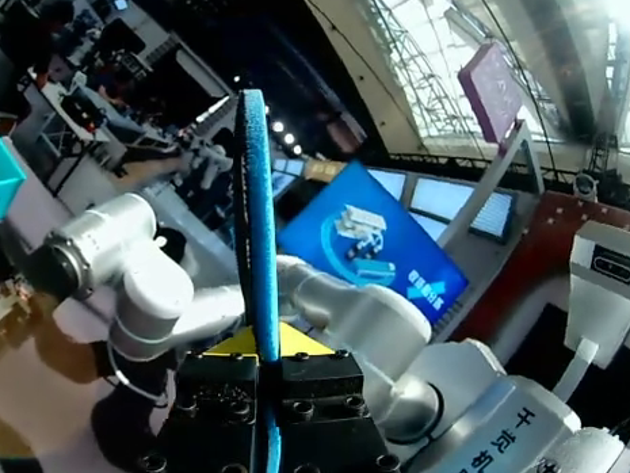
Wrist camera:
Query: What's the range from the camera to the surface at (438, 134)? Give it in metres.
Result: 4.77
Query: From the camera's viewpoint, is the surface at (401, 300) closer in than the insole at (258, 220)? Answer yes or no.
Result: No.
Query: How far off is the surface at (151, 113) from whoever took this picture? Give it in metres.
Result: 3.92
Query: distance from camera to the surface at (224, 358)? Give it in metres.
Result: 0.09
Query: Depth of the surface at (328, 164) from the viewer? Give it in metres.
Result: 5.12
Query: How far does the camera sit from the surface at (484, 214)? Give it in metres.
Result: 2.59
Query: Depth of the surface at (33, 184) from the viewer? Give it in metres.
Result: 0.59
Query: distance from the surface at (401, 300) to the surface at (33, 184)? Give it in metres.
Result: 1.08
